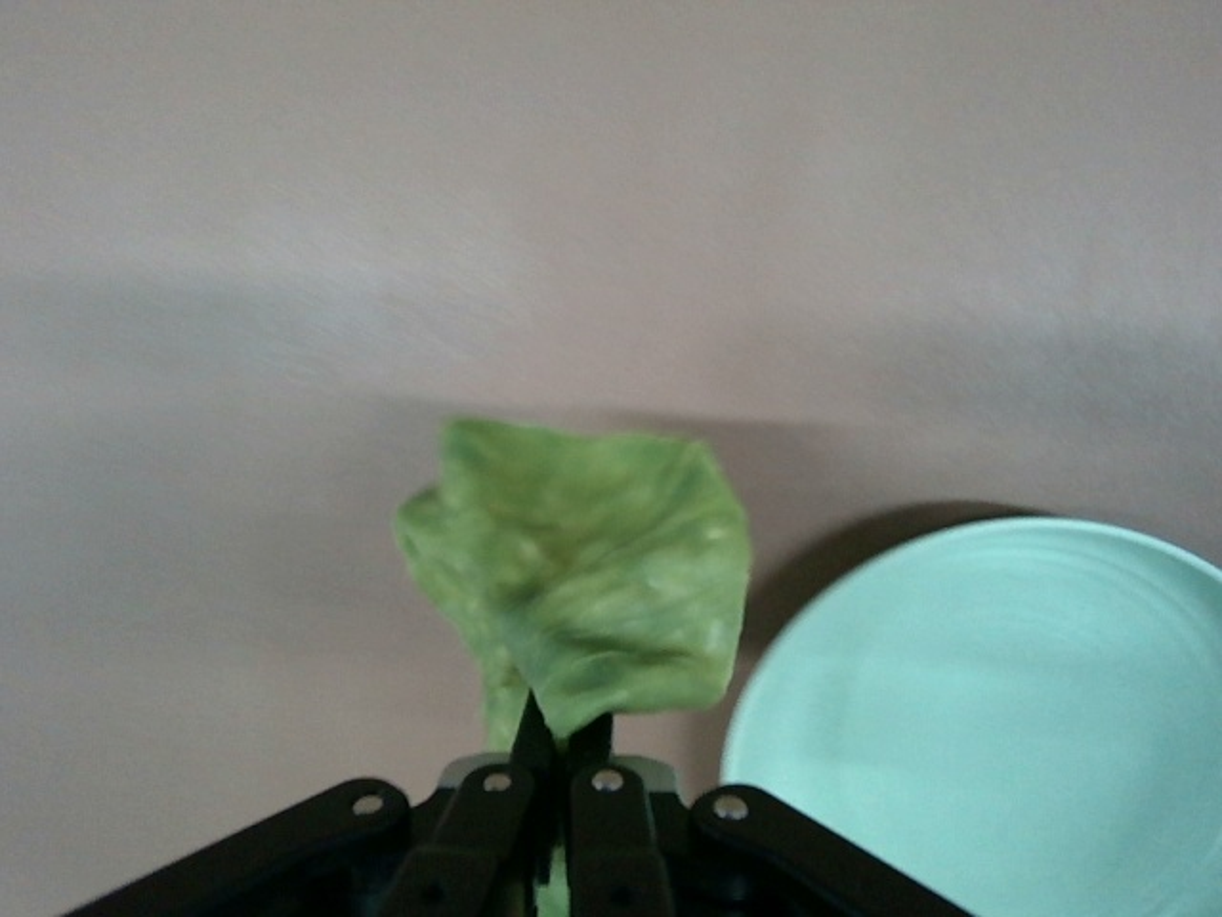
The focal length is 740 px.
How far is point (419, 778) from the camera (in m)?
0.29
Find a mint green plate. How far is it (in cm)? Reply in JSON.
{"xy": [990, 705], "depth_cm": 25.5}
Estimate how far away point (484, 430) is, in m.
0.21
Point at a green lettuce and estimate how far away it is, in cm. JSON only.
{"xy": [583, 558], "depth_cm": 17.4}
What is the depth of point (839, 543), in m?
0.25
